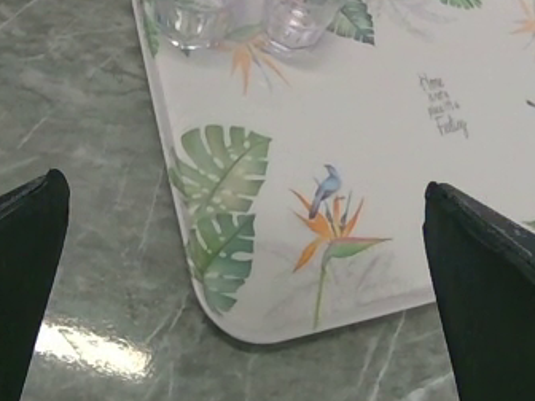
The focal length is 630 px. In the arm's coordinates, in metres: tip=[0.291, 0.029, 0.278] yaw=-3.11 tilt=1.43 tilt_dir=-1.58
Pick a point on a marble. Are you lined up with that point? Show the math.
Marble: at (24, 83)
Where the gripper would land if it went straight down: (141, 373)
Error right in the image: about -0.103 m
Error up in the image: about 0.185 m
Image right, in the arm's axes = (cos(yaw), sin(yaw)) = (cos(-3.11), sin(-3.11)) = (-1.000, -0.032)
Image up, in the arm's axes = (-sin(yaw), cos(yaw)) = (0.032, -1.000)
Move = error right * image right + error up * image up = -0.103 * (-1.000, -0.032) + 0.185 * (0.032, -1.000) = (0.109, -0.182) m
New position = tip + move = (0.291, 0.029) + (0.109, -0.182) = (0.400, -0.153) m
Length of the move = sqrt(0.109^2 + (-0.182)^2) = 0.212 m
Lined up (within 0.02 m)? 0.212 >= 0.02, so no
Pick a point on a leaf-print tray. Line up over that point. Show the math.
Leaf-print tray: at (473, 72)
Where the gripper would land if it went straight down: (141, 373)
Error right in the image: about 0.254 m
Error up in the image: about 0.256 m
Image right, in the arm's axes = (cos(yaw), sin(yaw)) = (cos(-3.11), sin(-3.11)) = (-1.000, -0.032)
Image up, in the arm's axes = (-sin(yaw), cos(yaw)) = (0.032, -1.000)
Move = error right * image right + error up * image up = 0.254 * (-1.000, -0.032) + 0.256 * (0.032, -1.000) = (-0.246, -0.264) m
New position = tip + move = (0.291, 0.029) + (-0.246, -0.264) = (0.045, -0.235) m
Length of the move = sqrt((-0.246)^2 + (-0.264)^2) = 0.361 m
Lined up before the move (within 0.02 m)? 0.361 >= 0.02, so no
